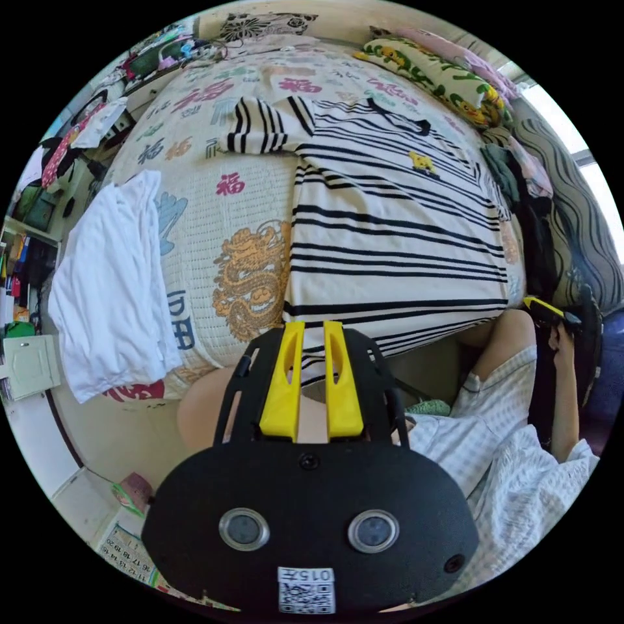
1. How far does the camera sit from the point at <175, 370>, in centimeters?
22.3 cm
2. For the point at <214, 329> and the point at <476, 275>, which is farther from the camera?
The point at <476, 275>
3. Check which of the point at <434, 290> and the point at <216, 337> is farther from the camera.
The point at <434, 290>
